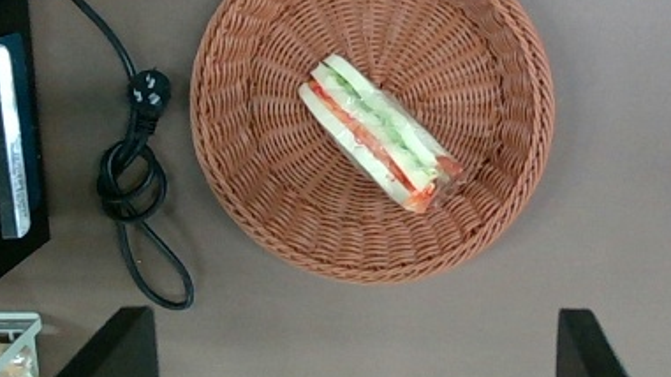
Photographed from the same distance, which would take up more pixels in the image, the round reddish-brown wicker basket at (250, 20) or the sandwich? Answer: the round reddish-brown wicker basket
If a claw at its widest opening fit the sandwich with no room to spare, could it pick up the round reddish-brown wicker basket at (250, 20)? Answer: no
